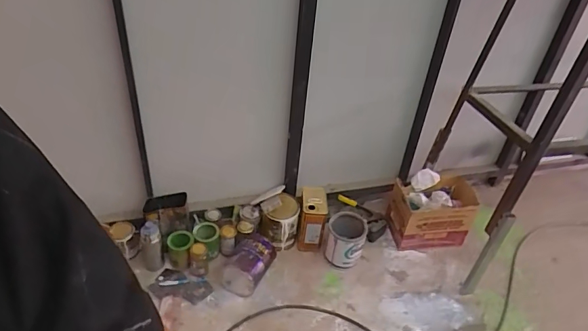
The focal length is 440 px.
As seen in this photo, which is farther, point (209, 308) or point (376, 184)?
point (376, 184)

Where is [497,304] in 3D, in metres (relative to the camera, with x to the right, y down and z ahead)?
(0.847, 0.579, 1.818)

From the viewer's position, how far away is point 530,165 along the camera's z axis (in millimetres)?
1435

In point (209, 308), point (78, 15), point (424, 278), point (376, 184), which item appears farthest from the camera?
point (376, 184)

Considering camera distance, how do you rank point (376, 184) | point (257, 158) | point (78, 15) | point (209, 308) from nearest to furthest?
1. point (78, 15)
2. point (257, 158)
3. point (209, 308)
4. point (376, 184)

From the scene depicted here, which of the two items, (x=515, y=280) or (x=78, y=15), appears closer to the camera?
(x=78, y=15)

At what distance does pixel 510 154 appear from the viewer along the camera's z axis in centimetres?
212.0

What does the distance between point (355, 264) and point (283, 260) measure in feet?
1.05

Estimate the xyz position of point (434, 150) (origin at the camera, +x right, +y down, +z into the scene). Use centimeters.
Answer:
(62.2, -6.7, 193.4)

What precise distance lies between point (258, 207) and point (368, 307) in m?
0.62

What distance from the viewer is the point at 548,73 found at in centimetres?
190.1

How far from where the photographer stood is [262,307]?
5.723ft

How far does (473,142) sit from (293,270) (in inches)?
43.15

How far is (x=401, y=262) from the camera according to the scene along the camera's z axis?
77.31 inches

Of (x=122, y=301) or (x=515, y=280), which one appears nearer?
(x=122, y=301)

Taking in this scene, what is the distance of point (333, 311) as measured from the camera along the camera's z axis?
5.825 ft

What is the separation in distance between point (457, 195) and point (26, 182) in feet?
6.55

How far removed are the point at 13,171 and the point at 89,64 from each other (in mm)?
1288

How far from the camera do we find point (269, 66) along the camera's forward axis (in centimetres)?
98.2

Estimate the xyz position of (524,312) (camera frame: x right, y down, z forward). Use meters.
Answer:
(0.935, 0.595, 1.772)

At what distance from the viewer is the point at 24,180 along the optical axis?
213 mm

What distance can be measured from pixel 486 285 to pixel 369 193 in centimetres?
66.2

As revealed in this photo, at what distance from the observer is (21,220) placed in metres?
0.21
